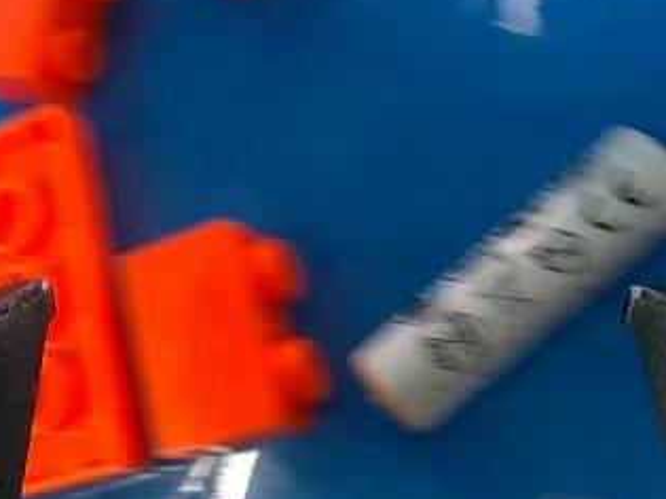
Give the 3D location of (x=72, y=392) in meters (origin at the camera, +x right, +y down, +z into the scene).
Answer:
(-0.037, 0.021, 0.116)

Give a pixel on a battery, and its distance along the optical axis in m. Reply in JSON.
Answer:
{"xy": [529, 280], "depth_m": 0.113}

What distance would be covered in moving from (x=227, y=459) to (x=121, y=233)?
0.137 feet

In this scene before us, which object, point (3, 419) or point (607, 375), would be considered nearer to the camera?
point (3, 419)

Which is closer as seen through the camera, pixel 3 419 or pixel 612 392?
pixel 3 419

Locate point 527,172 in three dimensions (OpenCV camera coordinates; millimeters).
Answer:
(27, -11, 120)

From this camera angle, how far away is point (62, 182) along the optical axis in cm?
12.8

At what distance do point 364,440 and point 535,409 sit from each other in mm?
24

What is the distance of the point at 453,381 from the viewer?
114 millimetres

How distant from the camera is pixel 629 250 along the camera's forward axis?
0.114 m

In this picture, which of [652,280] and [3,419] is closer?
[3,419]

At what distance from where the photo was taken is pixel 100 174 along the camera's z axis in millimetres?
141

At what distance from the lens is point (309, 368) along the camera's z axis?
113mm

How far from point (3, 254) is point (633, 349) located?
0.301 ft

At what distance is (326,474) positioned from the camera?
0.393 ft

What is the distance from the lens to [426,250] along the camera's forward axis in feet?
0.400

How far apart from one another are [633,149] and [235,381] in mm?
60

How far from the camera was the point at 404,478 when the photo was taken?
0.380 feet
